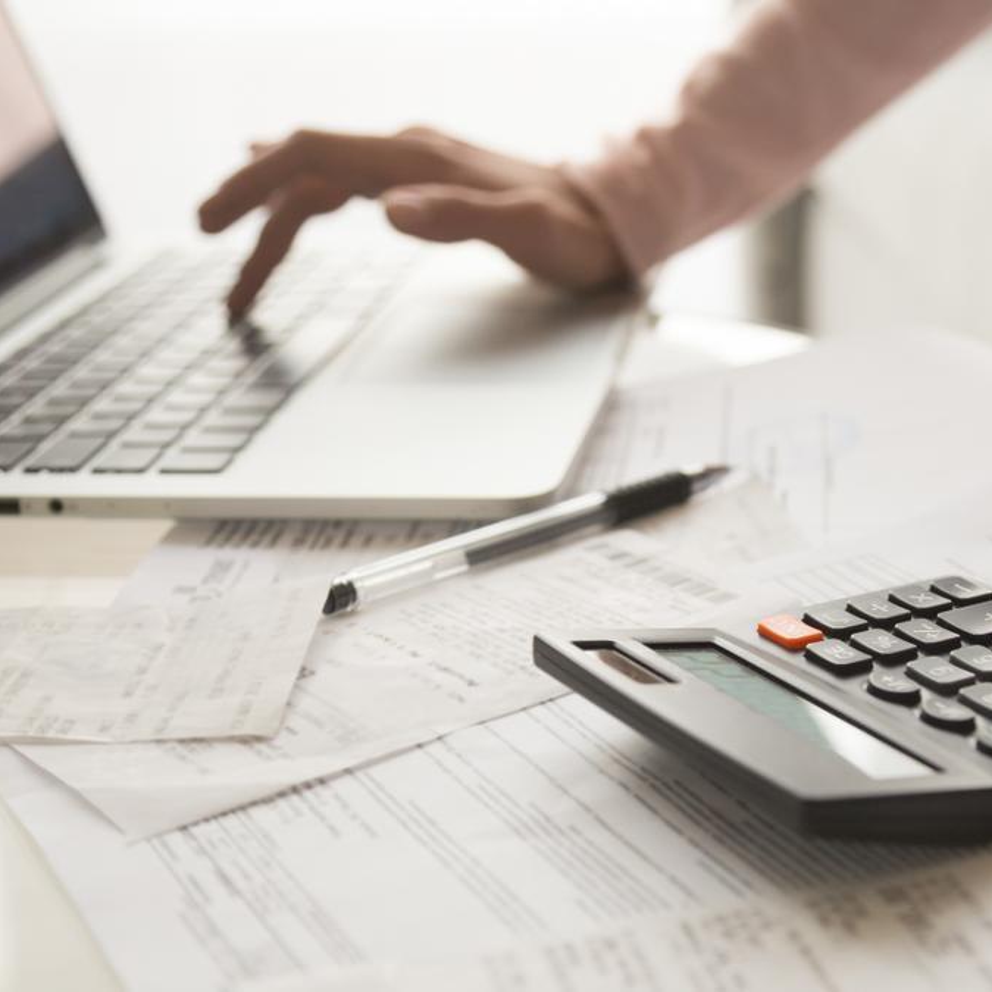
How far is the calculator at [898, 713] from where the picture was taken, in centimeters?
53.4 cm
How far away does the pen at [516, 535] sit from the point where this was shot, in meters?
0.680 m
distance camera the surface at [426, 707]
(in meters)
0.577 m
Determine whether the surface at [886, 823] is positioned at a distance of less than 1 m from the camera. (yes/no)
yes
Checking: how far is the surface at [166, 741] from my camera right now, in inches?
22.1 in
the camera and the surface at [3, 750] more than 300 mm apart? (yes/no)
yes
